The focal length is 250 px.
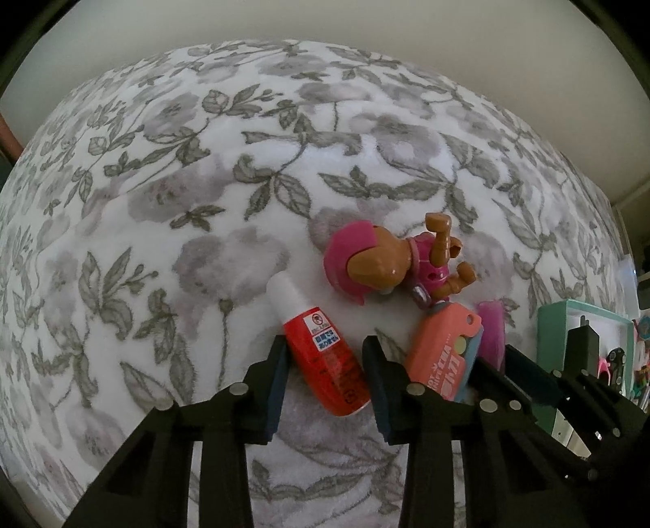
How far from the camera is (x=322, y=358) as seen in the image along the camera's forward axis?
102 millimetres

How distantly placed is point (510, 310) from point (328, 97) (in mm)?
229

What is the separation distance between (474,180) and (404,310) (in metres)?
0.132

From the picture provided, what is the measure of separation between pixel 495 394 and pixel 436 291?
6.7 cm

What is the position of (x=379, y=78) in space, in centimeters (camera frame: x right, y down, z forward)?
(5.9, -21.4, 19.9)

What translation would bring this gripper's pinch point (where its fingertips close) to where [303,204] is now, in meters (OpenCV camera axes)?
(-0.012, -0.080, 0.016)

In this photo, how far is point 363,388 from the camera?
104 millimetres

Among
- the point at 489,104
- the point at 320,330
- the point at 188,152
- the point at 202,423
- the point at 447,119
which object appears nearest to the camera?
the point at 202,423

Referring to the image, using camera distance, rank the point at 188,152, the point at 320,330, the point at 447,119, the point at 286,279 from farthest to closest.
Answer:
1. the point at 447,119
2. the point at 188,152
3. the point at 286,279
4. the point at 320,330

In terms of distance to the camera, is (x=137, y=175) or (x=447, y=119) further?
(x=447, y=119)

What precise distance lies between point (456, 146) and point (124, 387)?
0.292 meters

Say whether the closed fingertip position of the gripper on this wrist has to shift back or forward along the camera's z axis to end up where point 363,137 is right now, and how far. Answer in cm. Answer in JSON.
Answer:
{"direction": "forward", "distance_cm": 2.6}

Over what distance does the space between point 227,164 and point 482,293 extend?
0.187 m

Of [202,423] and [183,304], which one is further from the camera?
[183,304]

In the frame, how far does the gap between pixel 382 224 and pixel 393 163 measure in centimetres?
5.2

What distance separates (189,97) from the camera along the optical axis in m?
0.172

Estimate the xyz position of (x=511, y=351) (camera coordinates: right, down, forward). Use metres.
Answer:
(0.120, 0.047, 0.122)

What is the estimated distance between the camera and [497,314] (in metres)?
0.129

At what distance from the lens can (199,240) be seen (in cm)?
13.4

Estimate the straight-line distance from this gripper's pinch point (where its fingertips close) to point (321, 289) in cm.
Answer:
3.0

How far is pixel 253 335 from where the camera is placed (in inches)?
4.89

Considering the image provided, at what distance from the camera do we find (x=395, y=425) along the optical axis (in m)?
0.065

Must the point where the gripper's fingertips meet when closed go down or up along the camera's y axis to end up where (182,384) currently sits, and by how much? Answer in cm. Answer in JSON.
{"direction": "down", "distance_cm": 2.3}

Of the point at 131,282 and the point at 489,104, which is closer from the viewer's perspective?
the point at 131,282

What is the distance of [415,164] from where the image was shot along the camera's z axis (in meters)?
0.162

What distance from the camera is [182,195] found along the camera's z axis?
13.6cm

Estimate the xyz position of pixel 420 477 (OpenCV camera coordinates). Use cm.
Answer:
(2.3, 4.7, 4.2)
